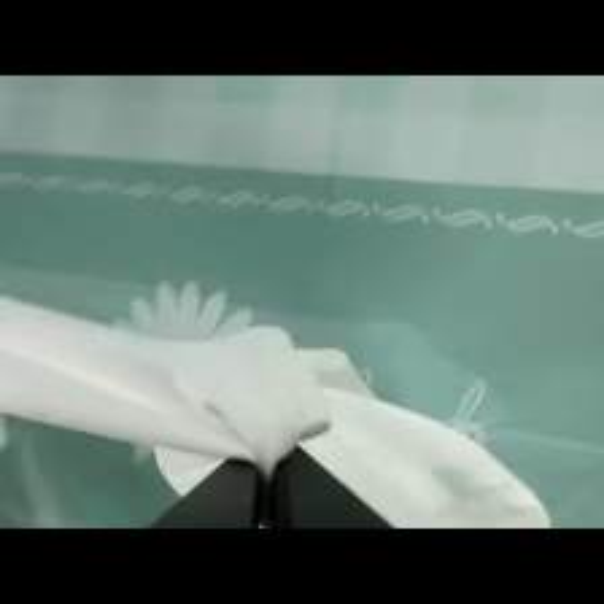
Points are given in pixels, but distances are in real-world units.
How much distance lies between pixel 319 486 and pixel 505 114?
298mm

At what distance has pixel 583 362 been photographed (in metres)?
0.352

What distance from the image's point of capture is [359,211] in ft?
1.271

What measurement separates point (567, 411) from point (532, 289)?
72mm

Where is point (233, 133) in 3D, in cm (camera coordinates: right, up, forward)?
(-1.9, 13.4, 40.8)

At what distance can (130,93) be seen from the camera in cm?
42.7

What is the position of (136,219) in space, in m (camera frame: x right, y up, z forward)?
(-0.088, 0.080, 0.429)

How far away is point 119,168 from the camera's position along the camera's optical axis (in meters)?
0.431

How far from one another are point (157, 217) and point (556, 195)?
250 millimetres

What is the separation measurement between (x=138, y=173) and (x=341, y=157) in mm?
140

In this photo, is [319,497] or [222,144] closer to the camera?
[319,497]

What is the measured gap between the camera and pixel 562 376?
1.167ft

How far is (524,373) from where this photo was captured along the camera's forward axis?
0.362m

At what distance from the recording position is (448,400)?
1.231 feet

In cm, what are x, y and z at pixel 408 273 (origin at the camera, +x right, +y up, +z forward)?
(9.0, 3.8, 38.0)

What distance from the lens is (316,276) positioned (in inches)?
15.59

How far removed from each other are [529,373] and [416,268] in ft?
0.295

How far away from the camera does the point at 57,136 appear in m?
0.442

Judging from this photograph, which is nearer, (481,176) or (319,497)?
(319,497)
